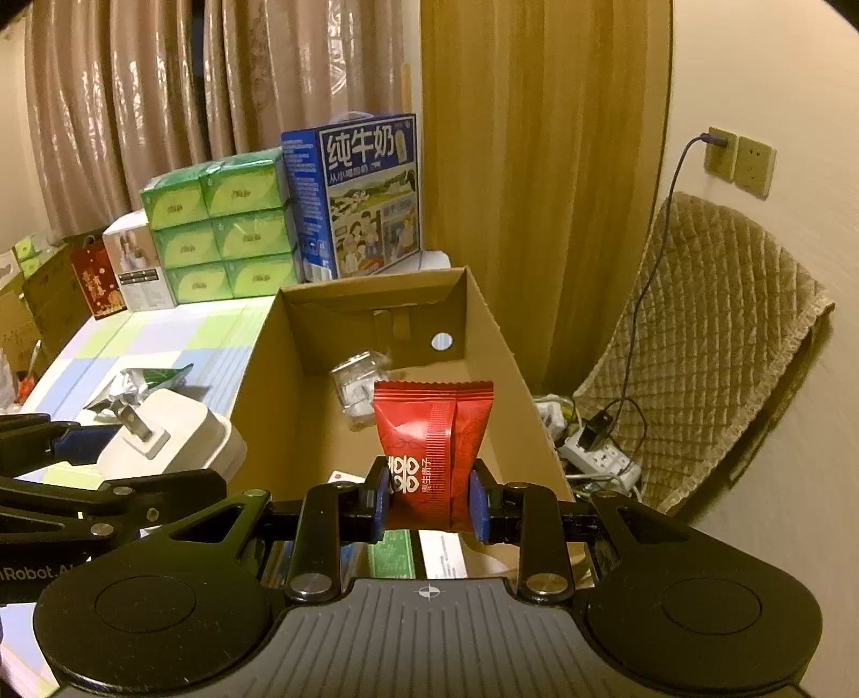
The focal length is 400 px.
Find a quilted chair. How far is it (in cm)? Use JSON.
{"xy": [709, 344], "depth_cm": 54.0}
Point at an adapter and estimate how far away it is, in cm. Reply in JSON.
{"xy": [172, 435], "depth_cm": 14.3}
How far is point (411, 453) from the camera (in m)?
0.136
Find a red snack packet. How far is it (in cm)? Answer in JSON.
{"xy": [435, 435], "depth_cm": 13.6}
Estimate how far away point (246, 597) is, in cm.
4.8
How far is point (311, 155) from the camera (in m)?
0.510
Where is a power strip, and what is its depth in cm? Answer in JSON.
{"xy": [602, 457], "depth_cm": 69.1}
